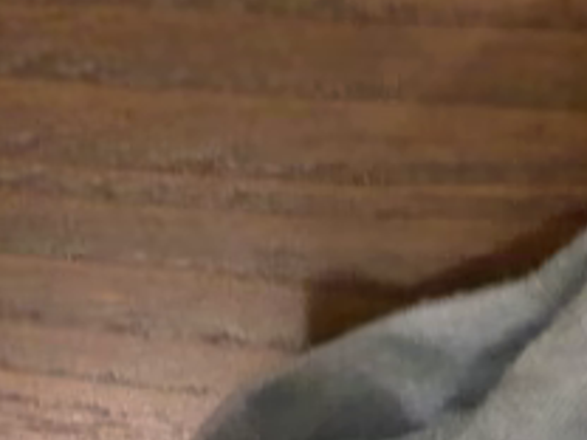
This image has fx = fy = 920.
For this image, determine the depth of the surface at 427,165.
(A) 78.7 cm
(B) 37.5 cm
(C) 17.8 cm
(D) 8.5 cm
(D) 8.5 cm

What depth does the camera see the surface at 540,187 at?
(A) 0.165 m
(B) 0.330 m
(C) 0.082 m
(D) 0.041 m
(C) 0.082 m

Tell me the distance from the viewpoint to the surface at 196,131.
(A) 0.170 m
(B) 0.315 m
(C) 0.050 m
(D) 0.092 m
(D) 0.092 m

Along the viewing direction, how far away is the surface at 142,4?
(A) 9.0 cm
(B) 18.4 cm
(A) 9.0 cm

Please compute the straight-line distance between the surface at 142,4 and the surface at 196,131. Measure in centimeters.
1.2 cm

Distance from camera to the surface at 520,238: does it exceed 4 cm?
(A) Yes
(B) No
(A) Yes

